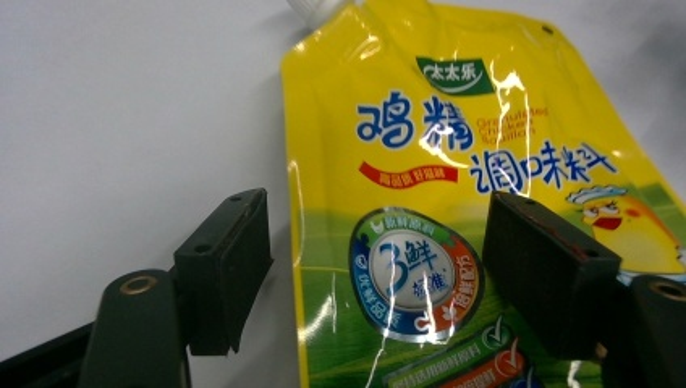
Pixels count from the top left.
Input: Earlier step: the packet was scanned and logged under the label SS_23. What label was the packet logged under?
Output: SS_23
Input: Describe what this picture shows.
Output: A black two-fingered gripper is positioned over a shiny yellow and green packet with Chinese writing and a cartoon chicken, lying on a pale surface.
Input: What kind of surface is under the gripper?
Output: A plain, pale grey surface.
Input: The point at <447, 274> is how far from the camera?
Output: around 10.4 cm
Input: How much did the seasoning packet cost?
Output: Can't tell from the photo.
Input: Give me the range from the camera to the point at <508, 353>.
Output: around 8.5 cm
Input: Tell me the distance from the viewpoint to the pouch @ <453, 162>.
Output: around 13.0 cm
